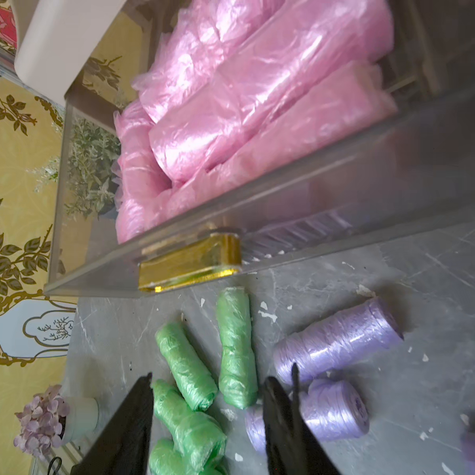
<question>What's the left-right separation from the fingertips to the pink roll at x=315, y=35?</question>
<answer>Close to 1.5 inches right.</answer>
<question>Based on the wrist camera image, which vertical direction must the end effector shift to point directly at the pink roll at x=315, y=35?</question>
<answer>Up, toward the pink roll at x=315, y=35.</answer>
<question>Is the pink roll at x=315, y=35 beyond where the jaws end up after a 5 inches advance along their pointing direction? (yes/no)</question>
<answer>no</answer>
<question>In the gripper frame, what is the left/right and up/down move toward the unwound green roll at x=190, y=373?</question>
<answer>The gripper should go 0.5 inches left and 6.9 inches down.</answer>
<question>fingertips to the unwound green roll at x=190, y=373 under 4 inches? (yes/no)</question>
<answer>no</answer>
